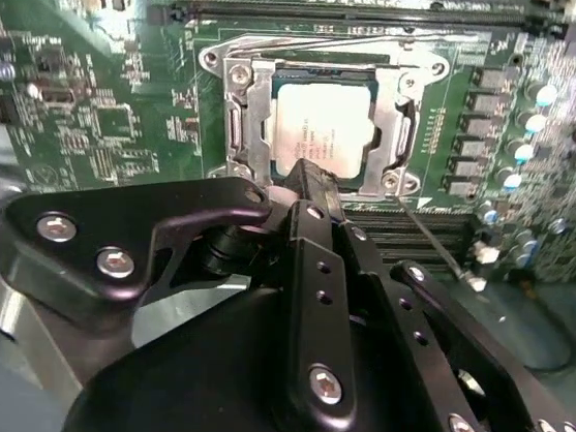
The cpu at (327,130) is at a depth of eighteen centimetres.
Weighing the spot at pixel (519,52) against the spot at pixel (364,372) for camera distance, the nearer is the spot at pixel (364,372).
Of the spot at pixel (476,112) and the spot at pixel (417,381), the shallower in depth is the spot at pixel (417,381).
The spot at pixel (146,382) is at a depth of six centimetres.
